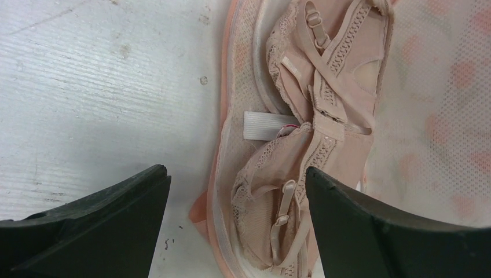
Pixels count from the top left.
* **lateral correction for the white tag at (263,124):** Right by 1.9 centimetres
